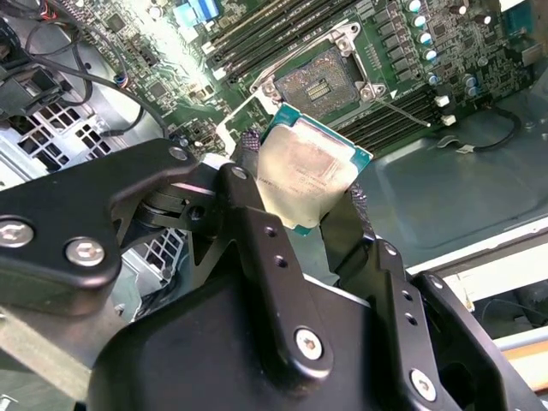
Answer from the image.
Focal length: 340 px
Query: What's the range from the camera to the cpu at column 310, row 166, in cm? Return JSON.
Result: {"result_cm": 14.2}
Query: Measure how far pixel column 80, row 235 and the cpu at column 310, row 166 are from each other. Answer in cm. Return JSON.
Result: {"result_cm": 9.6}
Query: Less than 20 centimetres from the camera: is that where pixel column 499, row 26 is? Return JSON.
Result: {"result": false}
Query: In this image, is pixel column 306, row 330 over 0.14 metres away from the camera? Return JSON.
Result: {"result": false}
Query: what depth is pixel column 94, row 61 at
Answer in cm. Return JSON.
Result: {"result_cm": 30.0}
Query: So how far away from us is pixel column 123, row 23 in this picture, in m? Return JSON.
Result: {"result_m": 0.270}
